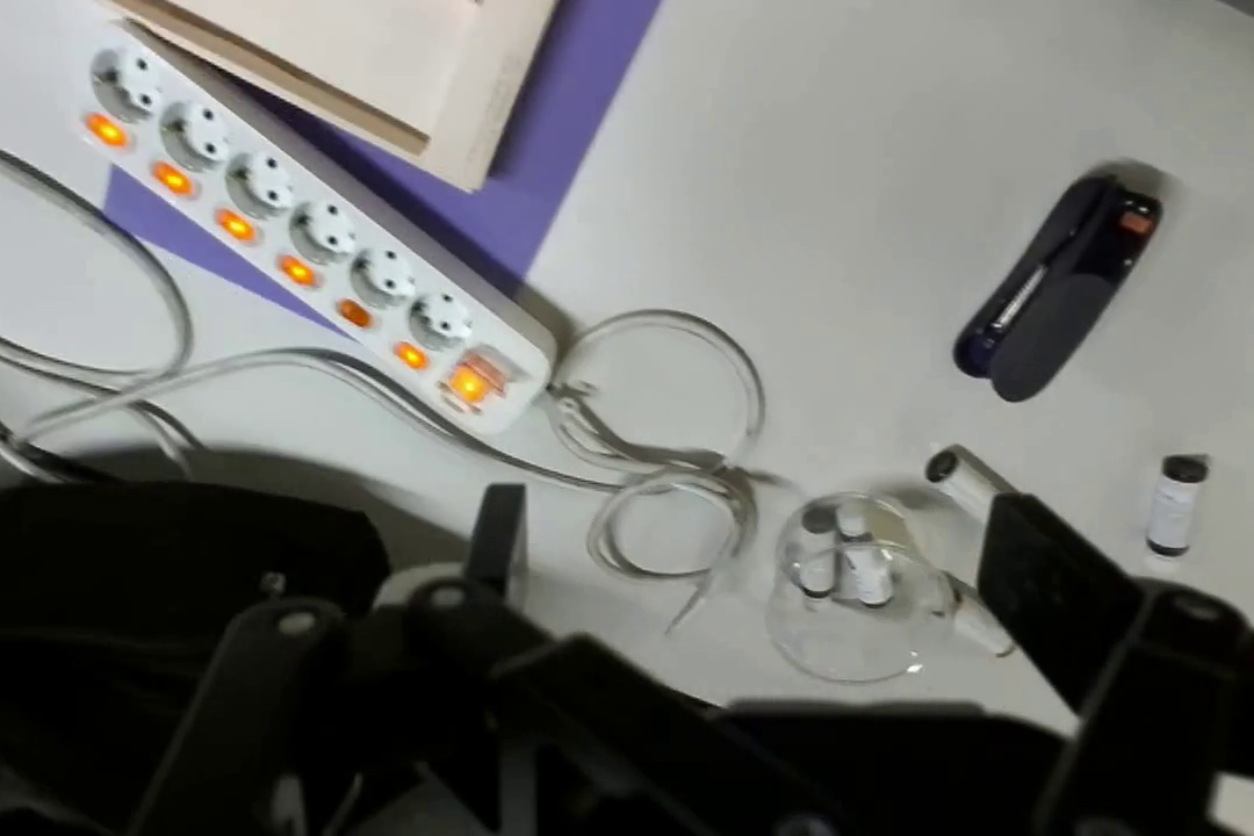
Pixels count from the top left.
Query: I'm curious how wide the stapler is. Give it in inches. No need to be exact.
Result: 2
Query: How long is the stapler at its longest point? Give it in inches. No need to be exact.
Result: 6
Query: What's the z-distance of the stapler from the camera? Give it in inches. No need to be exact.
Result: 18
